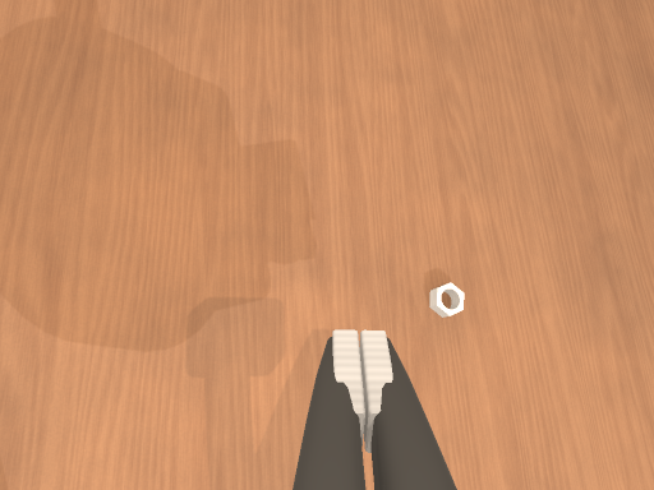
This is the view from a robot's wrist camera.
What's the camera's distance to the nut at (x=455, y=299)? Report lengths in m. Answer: Around 0.174 m.
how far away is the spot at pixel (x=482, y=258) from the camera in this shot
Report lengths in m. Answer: Around 0.186 m.
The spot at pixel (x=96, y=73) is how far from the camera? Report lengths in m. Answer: Around 0.167 m.
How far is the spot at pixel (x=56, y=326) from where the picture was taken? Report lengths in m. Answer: Around 0.139 m.
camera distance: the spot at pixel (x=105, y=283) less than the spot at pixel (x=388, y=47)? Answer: Yes.
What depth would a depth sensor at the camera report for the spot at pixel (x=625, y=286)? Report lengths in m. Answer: Around 0.202 m.
